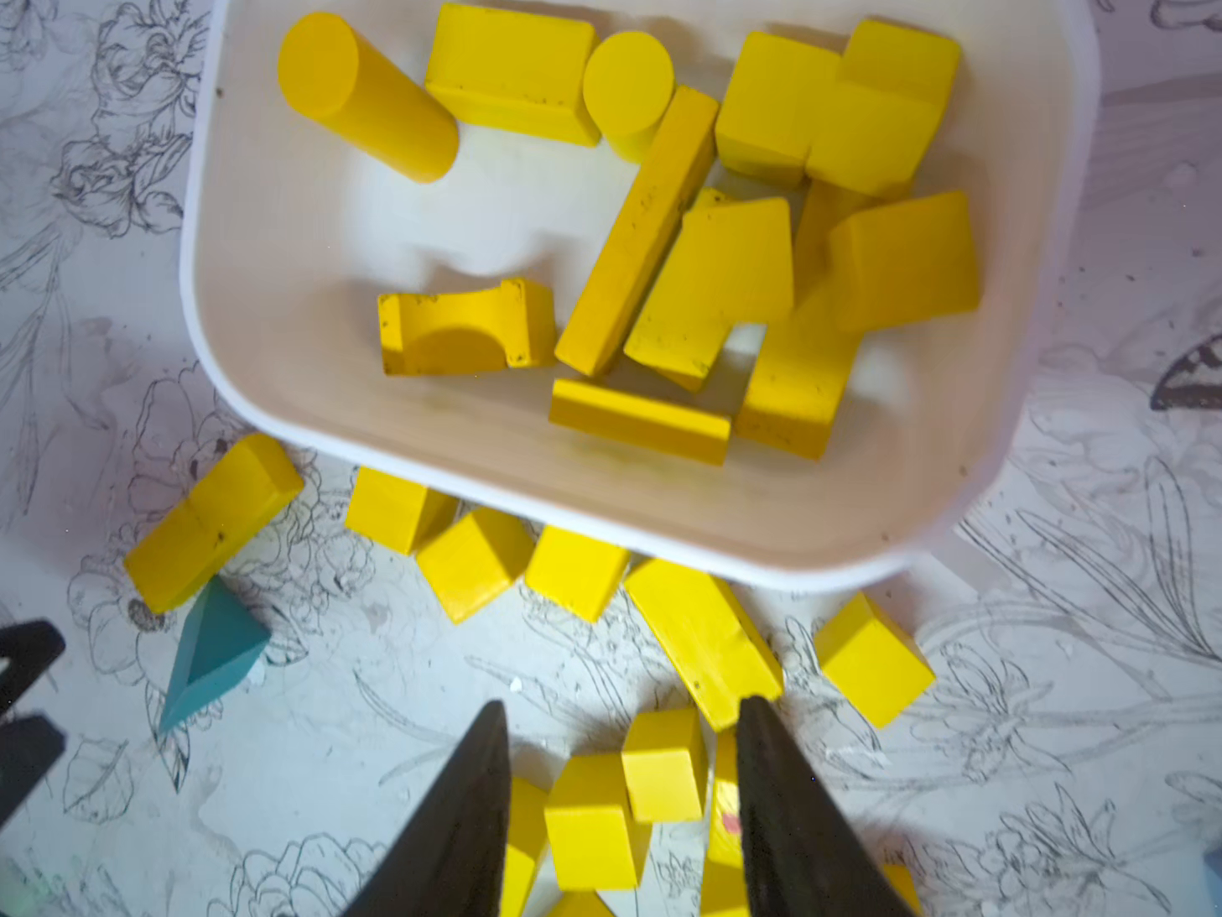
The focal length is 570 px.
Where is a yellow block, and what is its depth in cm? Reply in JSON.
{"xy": [247, 489], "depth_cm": 24.5}
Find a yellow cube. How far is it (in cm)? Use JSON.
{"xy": [873, 664], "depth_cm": 18.1}
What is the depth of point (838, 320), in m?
0.163
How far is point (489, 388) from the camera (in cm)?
23.0
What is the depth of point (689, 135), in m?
0.178
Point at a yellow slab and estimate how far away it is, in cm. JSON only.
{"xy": [677, 160], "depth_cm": 18.0}
